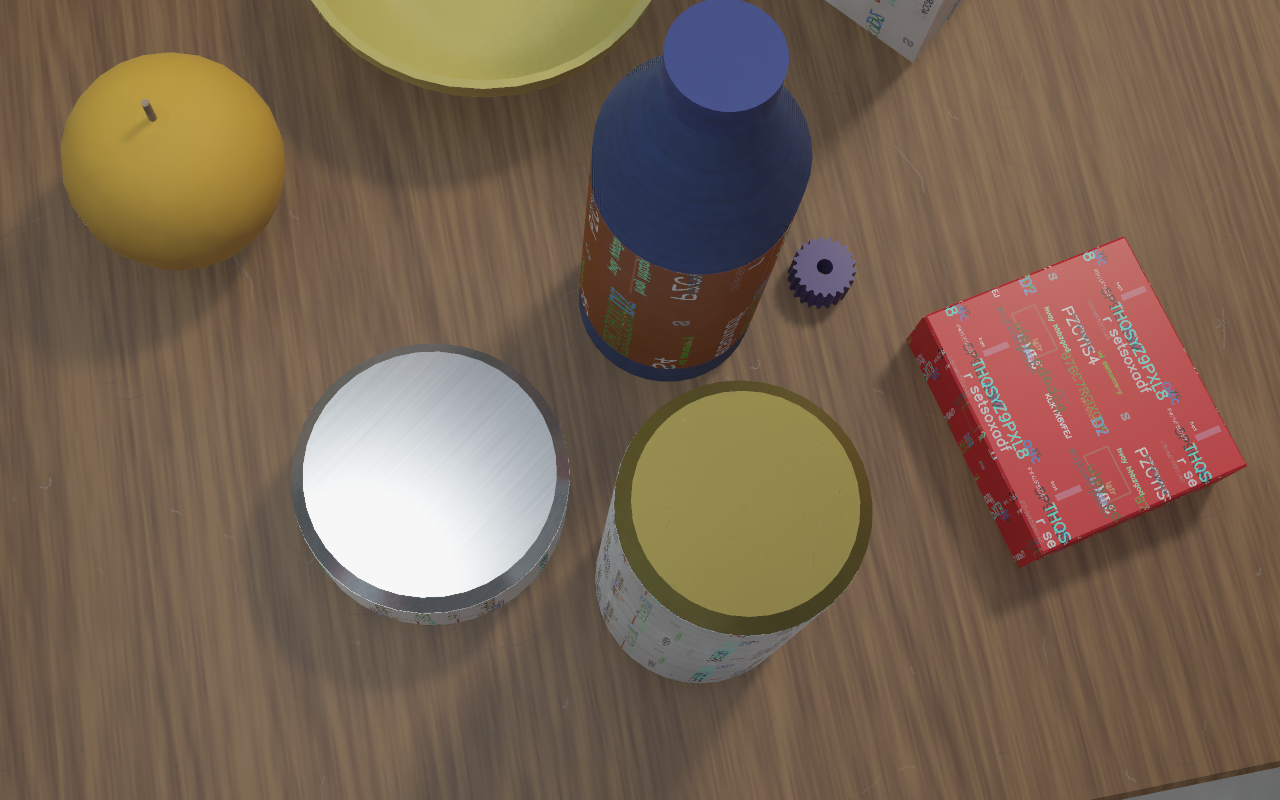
[request] How much distance lies between the surface at (105, 97) and the box @ (1073, 400), point to point (metres)? Reply in plain English.
[reply] Around 0.318 metres.
[request] Which is the far one, the bottle @ (691, 193) or the box @ (1073, 400)? Reply in plain English.
[reply] I'd go with the box.
[request] What is the distance between the camera and the can @ (431, 483) (metres)? Reply in plain English.
[reply] The can @ (431, 483) sits about 0.483 metres away.
[request] What is the distance between the camera and the gear @ (825, 263) (metres)? Reply in plain English.
[reply] I'd say 0.540 metres.
[request] Is the surface at (575, 264) further away from the camera than the surface at (686, 628)? (yes/no)
[reply] yes
